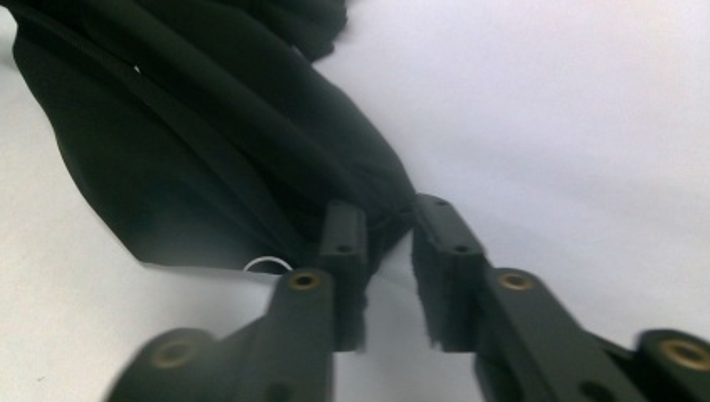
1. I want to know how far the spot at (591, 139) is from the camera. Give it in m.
0.158m
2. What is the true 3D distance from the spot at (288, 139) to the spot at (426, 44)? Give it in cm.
12.4cm
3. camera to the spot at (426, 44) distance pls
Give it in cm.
20.5cm
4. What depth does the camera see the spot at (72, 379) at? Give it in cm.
12.6cm
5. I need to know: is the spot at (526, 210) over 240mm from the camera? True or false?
False
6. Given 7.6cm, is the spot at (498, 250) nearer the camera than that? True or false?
False
